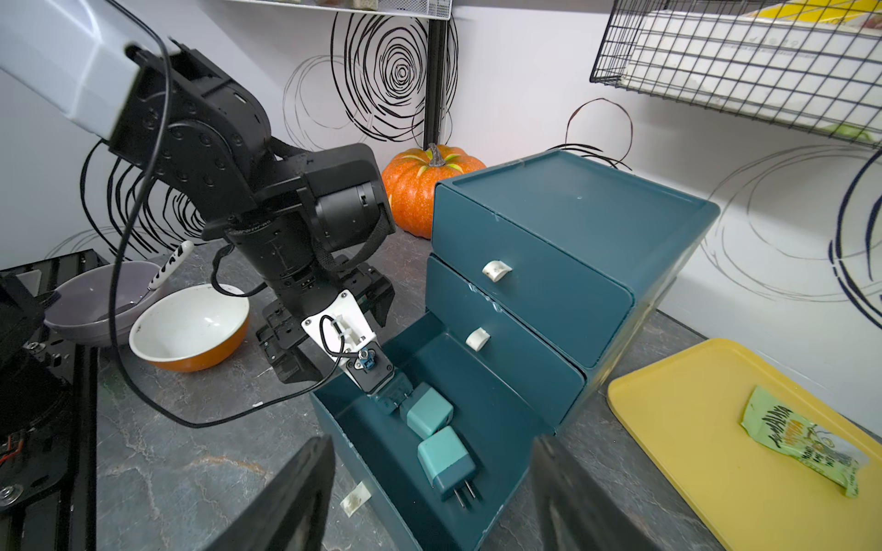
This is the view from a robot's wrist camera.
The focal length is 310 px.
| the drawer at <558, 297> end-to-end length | 179 mm |
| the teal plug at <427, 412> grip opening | 46 mm |
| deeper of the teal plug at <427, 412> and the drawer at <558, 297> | the teal plug |
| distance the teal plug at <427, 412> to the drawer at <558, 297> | 184 mm |
